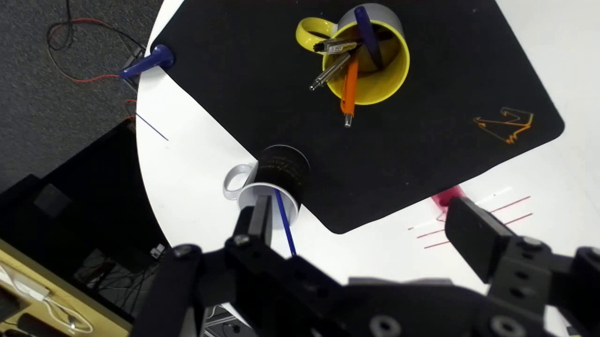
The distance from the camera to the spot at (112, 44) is 1323 mm.
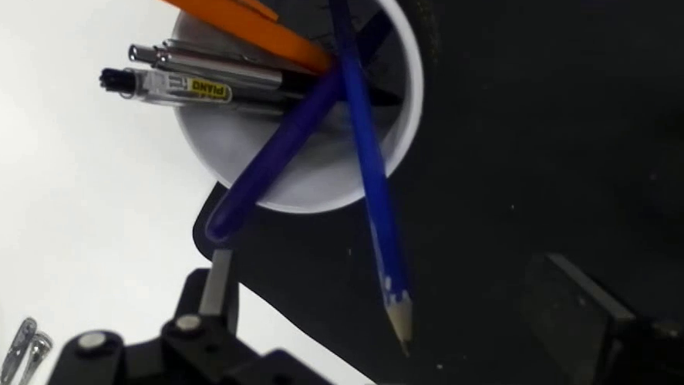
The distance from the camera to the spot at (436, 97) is 278 mm.
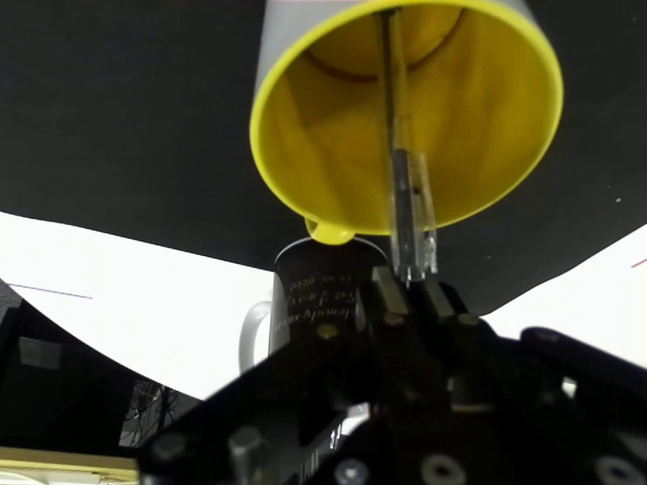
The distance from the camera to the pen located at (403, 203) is 149 mm.
